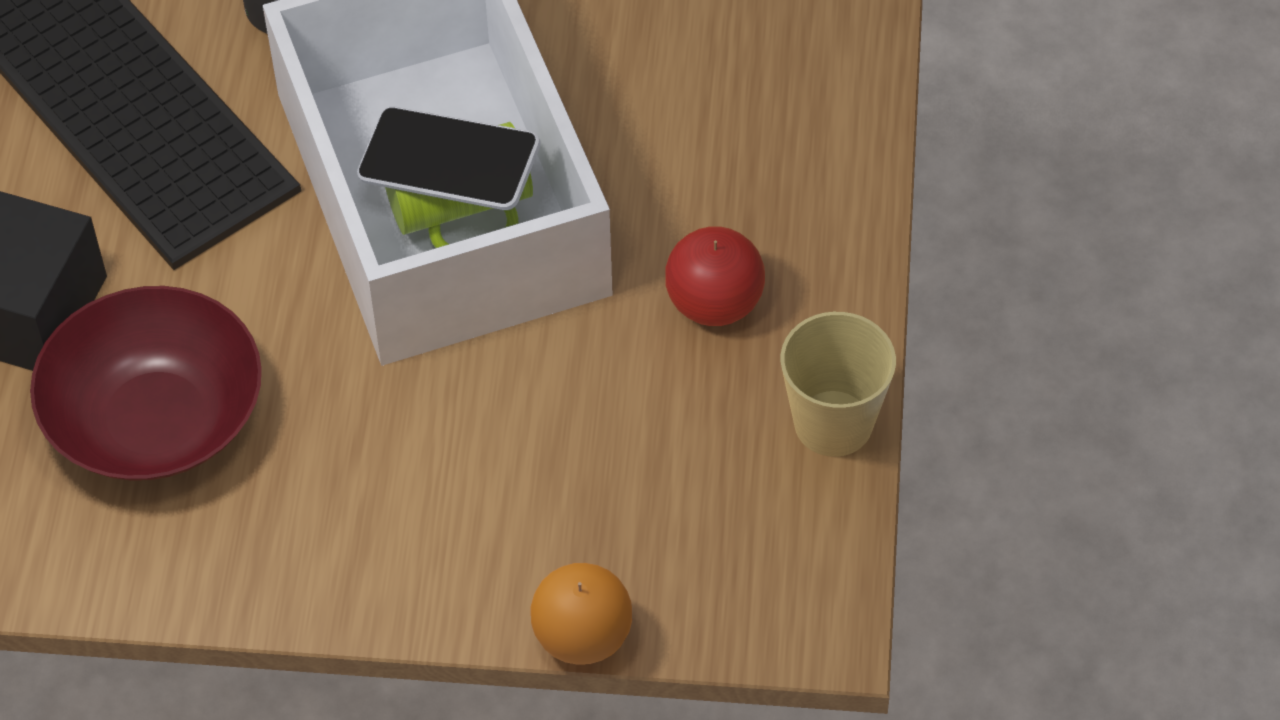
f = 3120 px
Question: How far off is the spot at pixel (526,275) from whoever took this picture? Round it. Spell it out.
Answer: Two hundred fifty-one centimetres

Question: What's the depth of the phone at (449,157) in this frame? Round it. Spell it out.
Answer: Two hundred fifty-two centimetres

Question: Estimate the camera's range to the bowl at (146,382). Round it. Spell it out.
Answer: Two hundred fifty-three centimetres

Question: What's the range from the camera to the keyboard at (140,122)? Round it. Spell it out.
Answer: Two hundred sixty-six centimetres

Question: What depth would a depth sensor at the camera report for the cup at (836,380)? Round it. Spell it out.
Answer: Two hundred fifty-one centimetres

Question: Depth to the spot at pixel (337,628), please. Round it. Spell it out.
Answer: Two hundred forty centimetres

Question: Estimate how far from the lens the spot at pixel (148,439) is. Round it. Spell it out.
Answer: Two hundred fifty centimetres

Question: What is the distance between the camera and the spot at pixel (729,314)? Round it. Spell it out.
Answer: Two hundred fifty-two centimetres

